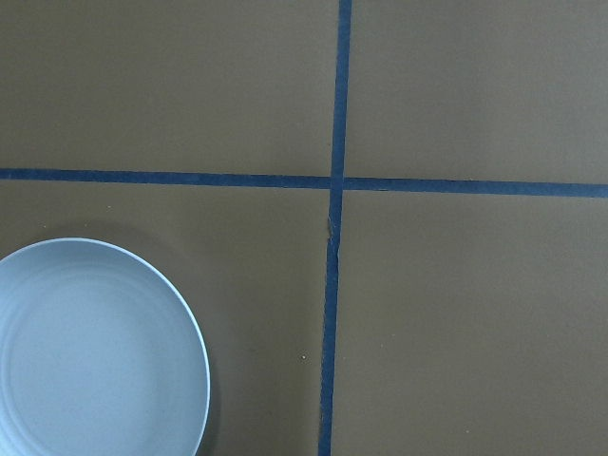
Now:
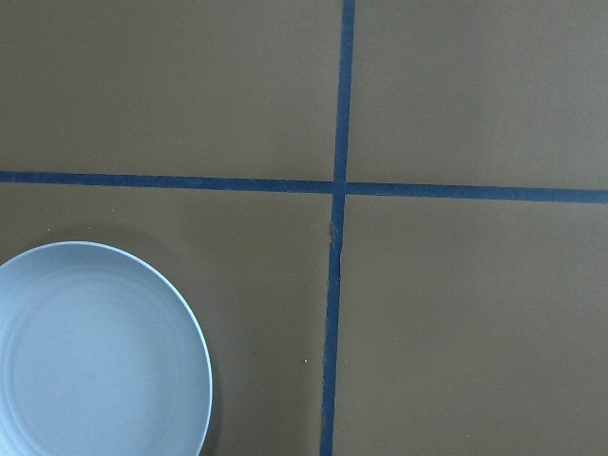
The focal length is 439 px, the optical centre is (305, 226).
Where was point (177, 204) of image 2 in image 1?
[174, 200]
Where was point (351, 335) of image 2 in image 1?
[350, 331]
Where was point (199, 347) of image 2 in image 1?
[197, 344]
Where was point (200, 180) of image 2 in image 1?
[197, 176]
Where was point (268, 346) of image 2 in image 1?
[266, 342]
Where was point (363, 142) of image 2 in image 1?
[360, 137]
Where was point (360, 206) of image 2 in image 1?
[358, 201]
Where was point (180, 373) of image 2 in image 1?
[178, 370]
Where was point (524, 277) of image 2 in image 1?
[524, 272]
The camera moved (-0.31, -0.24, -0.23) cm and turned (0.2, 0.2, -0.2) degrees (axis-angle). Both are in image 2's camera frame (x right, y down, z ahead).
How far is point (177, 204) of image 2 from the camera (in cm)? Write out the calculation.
Match in image 1: (174, 200)
Lens distortion: small
Corrected for the turn = (174, 200) rotated by (-0.2, -0.2, 0.2) degrees = (172, 201)
Disparity in x = 172 - 177 = -5 px, too small to triangulate
Estimated depth ≈ 37.4 cm
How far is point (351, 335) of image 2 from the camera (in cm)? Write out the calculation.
Match in image 1: (350, 331)
Lens distortion: small
Corrected for the turn = (350, 331) rotated by (-0.2, -0.2, 0.2) degrees = (348, 333)
Disparity in x = 348 - 351 = -3 px, too small to triangulate
Estimated depth ≈ 35.6 cm
